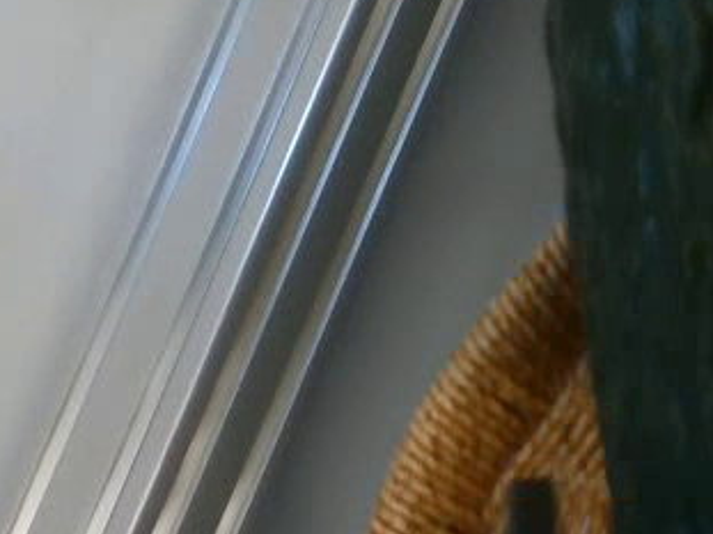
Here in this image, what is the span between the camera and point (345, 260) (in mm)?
437

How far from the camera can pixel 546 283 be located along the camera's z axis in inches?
9.28

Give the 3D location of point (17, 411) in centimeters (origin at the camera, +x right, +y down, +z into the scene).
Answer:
(-10.9, 4.7, 45.8)

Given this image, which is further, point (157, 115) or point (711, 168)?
point (157, 115)

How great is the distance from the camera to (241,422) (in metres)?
0.429

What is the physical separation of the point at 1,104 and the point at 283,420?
0.128m

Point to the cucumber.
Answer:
(688,338)

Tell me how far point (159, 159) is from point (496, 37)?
0.116m

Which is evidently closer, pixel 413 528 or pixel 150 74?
pixel 413 528

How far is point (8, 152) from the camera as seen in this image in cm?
43.2

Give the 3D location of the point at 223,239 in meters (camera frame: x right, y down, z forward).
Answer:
(-0.040, -0.008, 0.426)

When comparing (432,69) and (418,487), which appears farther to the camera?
(432,69)

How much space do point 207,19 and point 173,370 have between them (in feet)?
0.375

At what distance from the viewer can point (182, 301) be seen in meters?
0.431

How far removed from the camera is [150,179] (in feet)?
1.493

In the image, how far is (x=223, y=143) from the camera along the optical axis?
1.430 feet

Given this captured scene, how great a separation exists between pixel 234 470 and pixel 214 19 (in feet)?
0.475

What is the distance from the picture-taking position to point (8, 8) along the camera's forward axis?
419 mm
